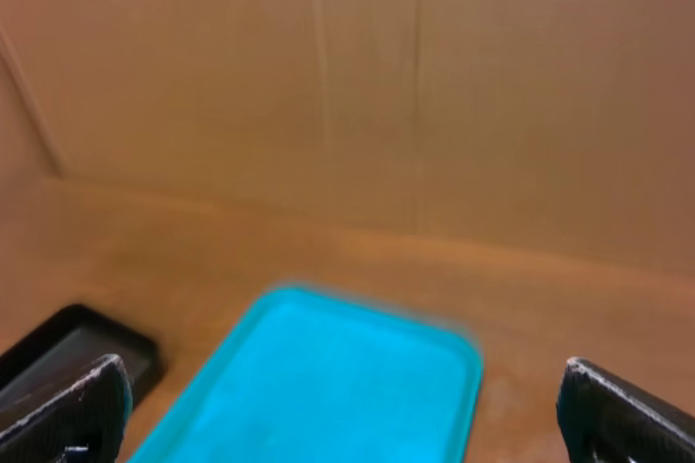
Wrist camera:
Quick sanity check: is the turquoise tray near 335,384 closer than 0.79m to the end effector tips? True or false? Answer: true
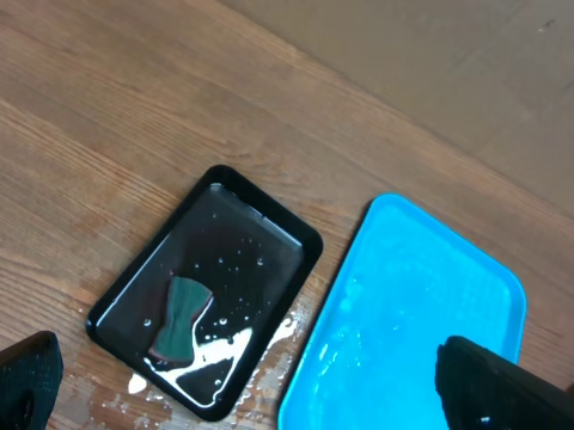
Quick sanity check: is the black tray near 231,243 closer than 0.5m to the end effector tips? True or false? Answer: true
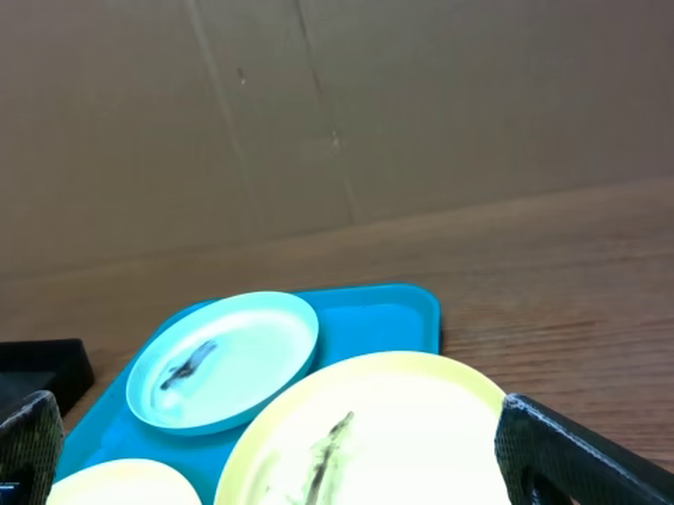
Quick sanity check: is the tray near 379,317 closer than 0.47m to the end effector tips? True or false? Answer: true
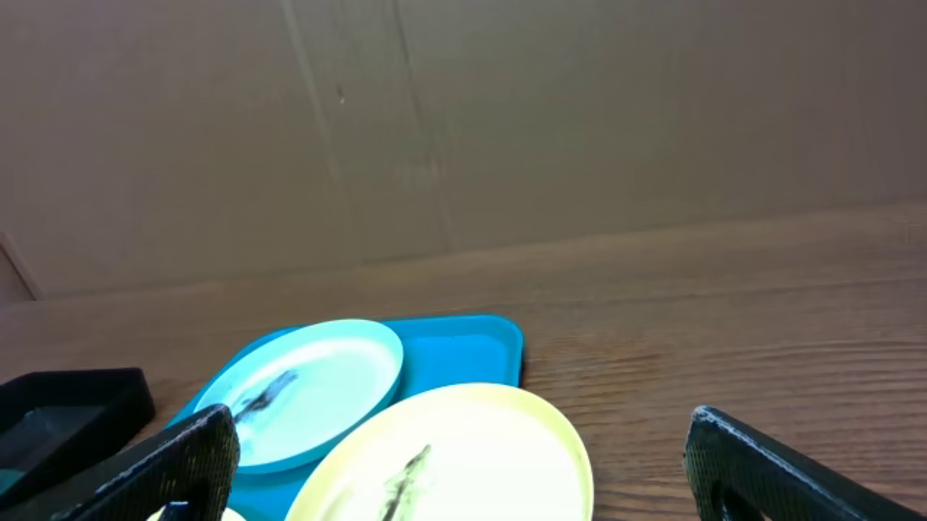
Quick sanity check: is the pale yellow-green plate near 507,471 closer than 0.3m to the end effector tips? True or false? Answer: true
